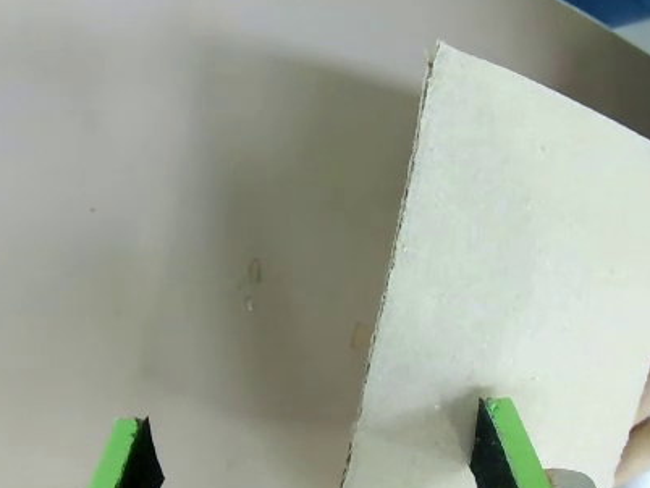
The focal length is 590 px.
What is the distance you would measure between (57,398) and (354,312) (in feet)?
0.455

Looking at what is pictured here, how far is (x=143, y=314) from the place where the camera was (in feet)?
0.779

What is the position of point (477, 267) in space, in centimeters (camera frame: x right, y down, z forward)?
(3.7, 0.6, 13.8)

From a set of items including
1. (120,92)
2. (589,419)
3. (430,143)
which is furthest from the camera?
(120,92)

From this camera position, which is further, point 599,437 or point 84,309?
point 84,309

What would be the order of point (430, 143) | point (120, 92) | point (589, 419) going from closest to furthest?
1. point (430, 143)
2. point (589, 419)
3. point (120, 92)

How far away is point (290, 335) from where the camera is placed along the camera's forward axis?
0.844 feet

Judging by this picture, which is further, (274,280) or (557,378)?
(274,280)

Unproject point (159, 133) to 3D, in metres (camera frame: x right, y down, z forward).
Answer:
(-0.067, -0.046, 0.230)

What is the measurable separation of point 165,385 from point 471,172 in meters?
0.170

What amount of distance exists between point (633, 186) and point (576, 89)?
157mm

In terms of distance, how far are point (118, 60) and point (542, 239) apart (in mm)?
176

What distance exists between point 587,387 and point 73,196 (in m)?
0.200

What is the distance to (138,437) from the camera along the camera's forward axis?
4.92 inches

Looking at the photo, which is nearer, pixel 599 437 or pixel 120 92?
pixel 599 437

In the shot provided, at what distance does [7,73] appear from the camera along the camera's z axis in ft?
0.683

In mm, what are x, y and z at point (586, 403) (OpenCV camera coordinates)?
(77, 46, 156)

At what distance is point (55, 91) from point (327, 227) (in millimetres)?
129

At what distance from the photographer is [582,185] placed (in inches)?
5.70

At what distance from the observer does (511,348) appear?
0.474 feet

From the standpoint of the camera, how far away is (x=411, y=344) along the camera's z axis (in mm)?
136

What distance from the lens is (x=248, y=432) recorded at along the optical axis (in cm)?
25.8

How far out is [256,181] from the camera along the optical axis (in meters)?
0.244
